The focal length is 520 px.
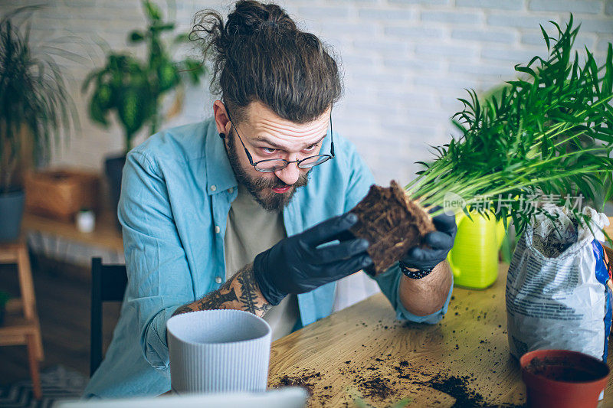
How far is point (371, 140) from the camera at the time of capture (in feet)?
8.20

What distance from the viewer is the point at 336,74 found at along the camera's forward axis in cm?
122

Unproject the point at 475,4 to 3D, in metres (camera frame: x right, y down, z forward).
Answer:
(0.67, -0.80, 2.08)

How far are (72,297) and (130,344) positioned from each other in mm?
2266

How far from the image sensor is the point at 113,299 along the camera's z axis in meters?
1.38

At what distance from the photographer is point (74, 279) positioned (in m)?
3.63

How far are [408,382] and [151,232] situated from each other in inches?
26.2

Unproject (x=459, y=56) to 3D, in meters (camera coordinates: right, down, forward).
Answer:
(0.64, -0.61, 2.17)

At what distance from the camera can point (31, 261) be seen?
373cm

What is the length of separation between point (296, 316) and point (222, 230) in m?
0.35

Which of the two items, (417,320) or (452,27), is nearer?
(417,320)

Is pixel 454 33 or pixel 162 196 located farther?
pixel 454 33

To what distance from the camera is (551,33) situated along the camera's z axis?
1913 mm

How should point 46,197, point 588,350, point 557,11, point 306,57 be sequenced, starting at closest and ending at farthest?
point 588,350
point 306,57
point 557,11
point 46,197

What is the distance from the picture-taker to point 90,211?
278 cm

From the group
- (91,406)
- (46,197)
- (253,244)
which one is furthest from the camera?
(46,197)

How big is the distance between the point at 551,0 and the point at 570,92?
3.72ft

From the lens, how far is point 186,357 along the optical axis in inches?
29.0

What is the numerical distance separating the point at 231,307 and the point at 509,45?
1617mm

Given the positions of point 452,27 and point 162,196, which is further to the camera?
point 452,27

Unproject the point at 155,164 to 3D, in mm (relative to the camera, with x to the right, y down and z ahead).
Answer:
(-373, -97, 1292)

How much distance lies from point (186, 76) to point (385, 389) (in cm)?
230

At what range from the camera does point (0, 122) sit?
7.72 feet
